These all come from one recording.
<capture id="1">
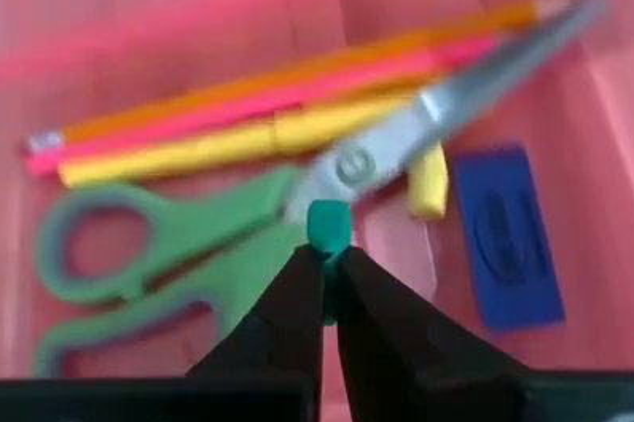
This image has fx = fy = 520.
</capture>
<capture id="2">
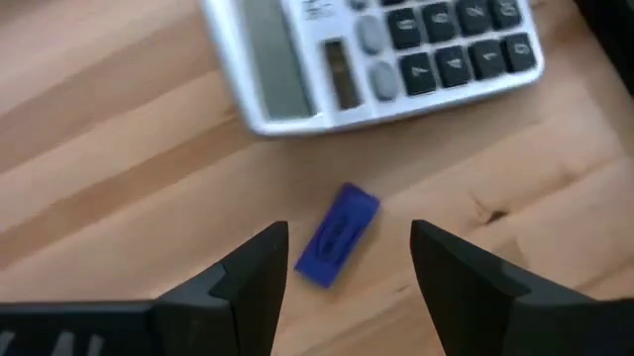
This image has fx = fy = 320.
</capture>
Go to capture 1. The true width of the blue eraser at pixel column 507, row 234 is nineteen millimetres.
